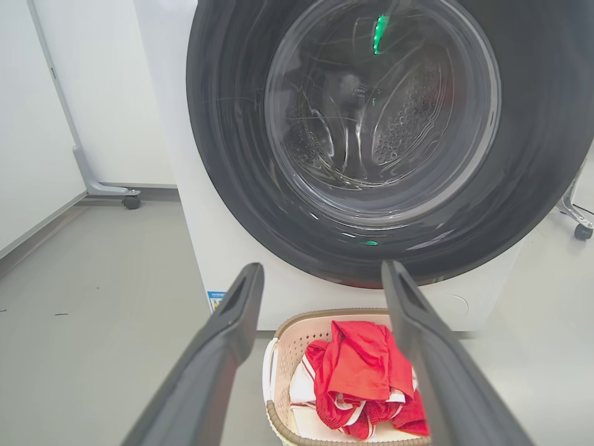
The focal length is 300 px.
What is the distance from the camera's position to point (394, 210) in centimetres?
45.2

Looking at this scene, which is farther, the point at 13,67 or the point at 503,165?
the point at 13,67

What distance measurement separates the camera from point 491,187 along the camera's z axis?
1.177ft

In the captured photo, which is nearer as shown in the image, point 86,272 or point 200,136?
point 200,136

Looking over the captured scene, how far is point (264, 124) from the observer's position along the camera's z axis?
1.326 ft

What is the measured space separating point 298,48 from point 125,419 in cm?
60.1

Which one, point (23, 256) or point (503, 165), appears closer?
point (503, 165)

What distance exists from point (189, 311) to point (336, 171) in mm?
451

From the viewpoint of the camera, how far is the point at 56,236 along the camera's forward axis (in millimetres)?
903

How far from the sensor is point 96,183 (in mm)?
997

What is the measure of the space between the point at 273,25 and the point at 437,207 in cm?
30.8

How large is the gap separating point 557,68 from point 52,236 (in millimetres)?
1167

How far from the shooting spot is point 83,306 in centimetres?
68.7

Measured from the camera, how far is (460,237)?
1.248 feet

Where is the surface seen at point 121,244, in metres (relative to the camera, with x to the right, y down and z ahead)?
(-0.488, 0.061, 0.877)

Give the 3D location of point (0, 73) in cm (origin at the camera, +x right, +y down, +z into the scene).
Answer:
(-65.5, -33.1, 66.9)

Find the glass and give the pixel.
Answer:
(380, 111)

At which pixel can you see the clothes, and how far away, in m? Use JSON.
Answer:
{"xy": [361, 366], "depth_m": 0.418}

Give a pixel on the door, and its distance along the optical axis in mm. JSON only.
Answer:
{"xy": [232, 155], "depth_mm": 394}

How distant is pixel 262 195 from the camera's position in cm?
42.6
